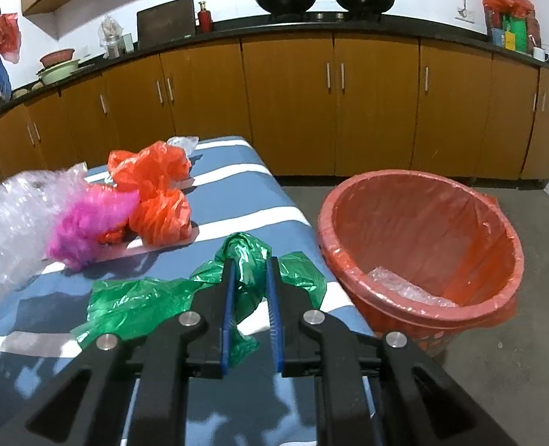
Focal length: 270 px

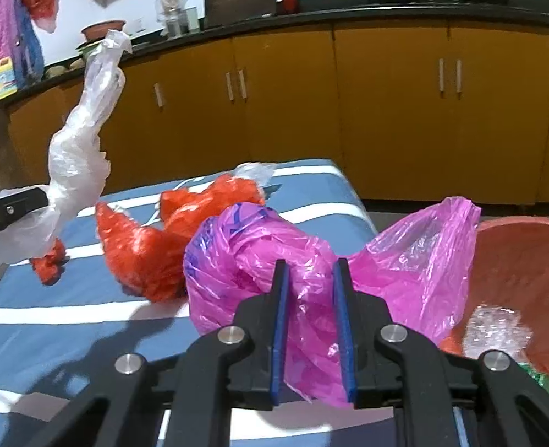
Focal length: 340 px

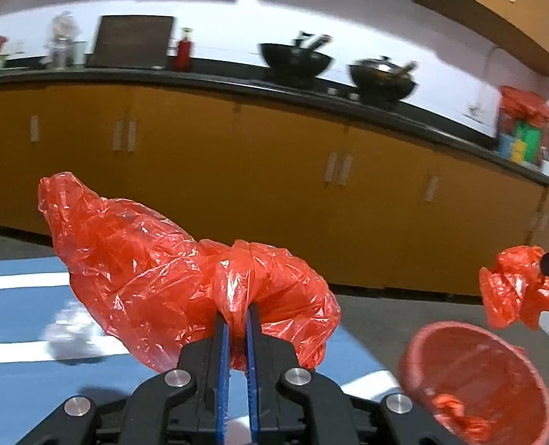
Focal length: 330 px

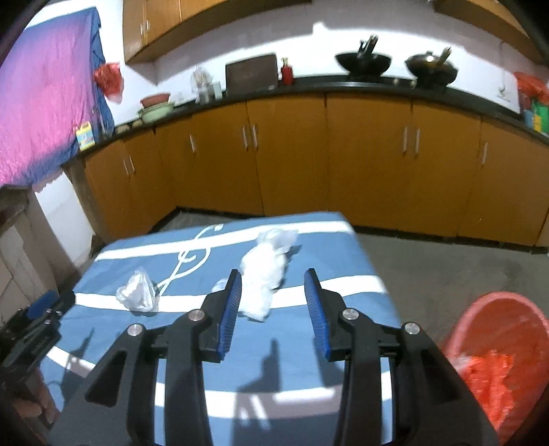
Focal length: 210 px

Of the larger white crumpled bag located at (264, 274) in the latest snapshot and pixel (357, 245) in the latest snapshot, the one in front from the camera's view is the larger white crumpled bag located at (264, 274) in the latest snapshot.
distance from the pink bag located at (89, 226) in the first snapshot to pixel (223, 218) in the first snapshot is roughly 16.2 centimeters
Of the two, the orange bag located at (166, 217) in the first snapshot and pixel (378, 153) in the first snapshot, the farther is pixel (378, 153) in the first snapshot.
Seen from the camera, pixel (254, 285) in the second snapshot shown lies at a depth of 13.0 centimeters.
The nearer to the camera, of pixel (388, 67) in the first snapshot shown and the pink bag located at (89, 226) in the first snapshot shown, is the pink bag located at (89, 226) in the first snapshot shown.
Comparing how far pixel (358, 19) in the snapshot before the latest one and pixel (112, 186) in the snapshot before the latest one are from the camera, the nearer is pixel (112, 186) in the snapshot before the latest one.
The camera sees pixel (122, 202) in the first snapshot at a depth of 22.7 centimeters.
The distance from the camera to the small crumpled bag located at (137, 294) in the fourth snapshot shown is 22.5 centimeters.
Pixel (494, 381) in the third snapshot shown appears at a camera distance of 43.2 centimeters.
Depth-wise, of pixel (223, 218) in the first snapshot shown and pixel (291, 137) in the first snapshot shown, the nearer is pixel (223, 218) in the first snapshot shown.
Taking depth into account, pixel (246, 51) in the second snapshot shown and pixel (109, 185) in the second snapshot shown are 98.2 centimeters apart.
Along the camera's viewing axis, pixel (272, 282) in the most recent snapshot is 24.8 centimeters out.
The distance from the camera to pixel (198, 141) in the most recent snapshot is 113.2 centimeters.
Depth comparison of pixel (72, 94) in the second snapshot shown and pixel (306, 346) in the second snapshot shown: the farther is pixel (72, 94) in the second snapshot shown.
